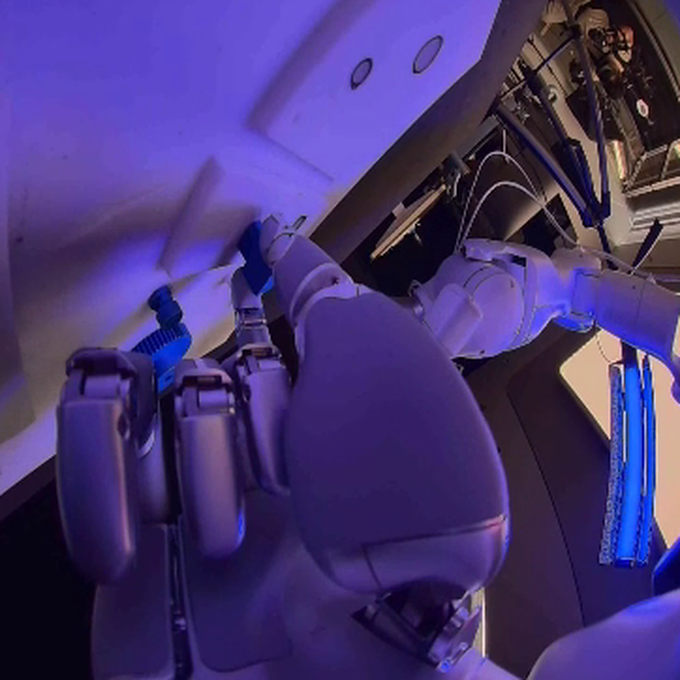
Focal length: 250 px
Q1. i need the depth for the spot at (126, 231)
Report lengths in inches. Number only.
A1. 2.6

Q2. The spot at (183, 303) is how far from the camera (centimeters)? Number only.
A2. 14.4

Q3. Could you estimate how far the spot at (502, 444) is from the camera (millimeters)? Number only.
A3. 1887

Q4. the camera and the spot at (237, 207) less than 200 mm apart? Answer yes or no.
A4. yes

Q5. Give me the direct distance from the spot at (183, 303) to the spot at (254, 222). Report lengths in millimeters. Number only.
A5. 69

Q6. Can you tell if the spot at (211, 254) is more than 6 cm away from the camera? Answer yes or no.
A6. yes

